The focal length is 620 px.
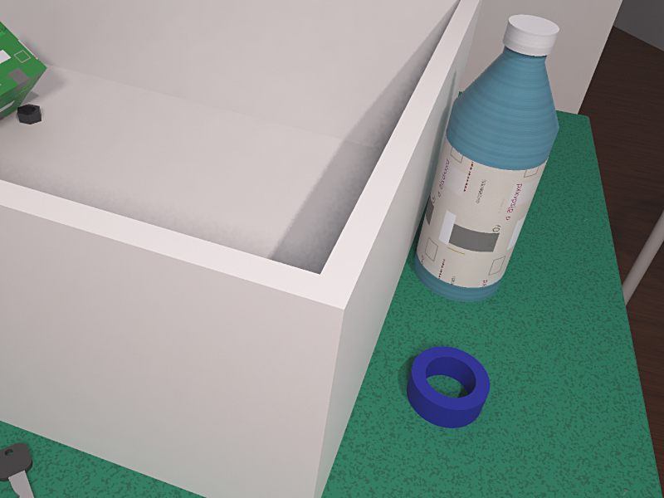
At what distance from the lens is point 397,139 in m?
0.308

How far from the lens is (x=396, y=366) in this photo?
41.8 cm

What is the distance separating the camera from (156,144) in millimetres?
587

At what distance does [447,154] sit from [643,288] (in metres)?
1.424

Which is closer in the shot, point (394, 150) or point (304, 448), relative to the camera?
point (304, 448)

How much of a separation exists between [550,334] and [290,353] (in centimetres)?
27.8

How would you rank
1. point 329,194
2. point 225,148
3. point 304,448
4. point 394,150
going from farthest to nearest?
point 225,148, point 329,194, point 394,150, point 304,448

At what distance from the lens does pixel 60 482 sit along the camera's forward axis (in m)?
0.334

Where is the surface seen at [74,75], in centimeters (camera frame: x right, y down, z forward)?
(-27.8, -18.7, 67.4)

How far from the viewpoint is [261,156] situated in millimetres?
590

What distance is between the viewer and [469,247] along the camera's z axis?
1.438ft

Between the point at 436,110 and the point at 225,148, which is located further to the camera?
the point at 225,148

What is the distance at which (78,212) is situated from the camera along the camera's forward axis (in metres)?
0.242

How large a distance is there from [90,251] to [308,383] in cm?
9.9

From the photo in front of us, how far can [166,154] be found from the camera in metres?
0.576

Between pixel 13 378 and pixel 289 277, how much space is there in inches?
7.32

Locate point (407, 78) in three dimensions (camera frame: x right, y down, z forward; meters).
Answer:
(0.068, -0.155, 0.569)
